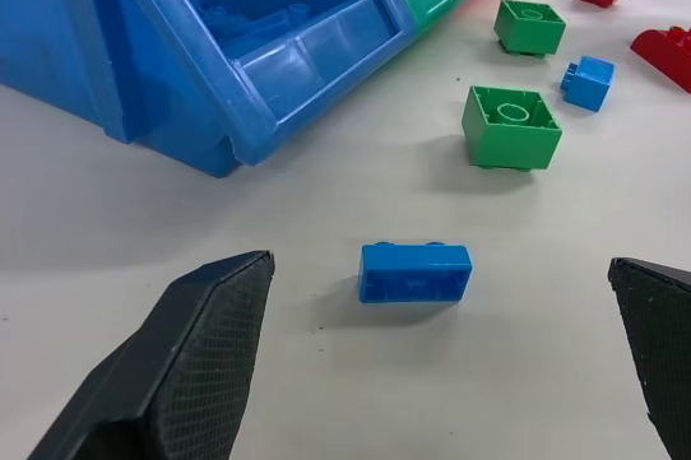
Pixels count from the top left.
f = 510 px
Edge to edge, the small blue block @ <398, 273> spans 0.017 metres.
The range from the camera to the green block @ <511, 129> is 0.197 metres.
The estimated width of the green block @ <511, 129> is 0.042 metres.
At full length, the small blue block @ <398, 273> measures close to 0.032 metres.
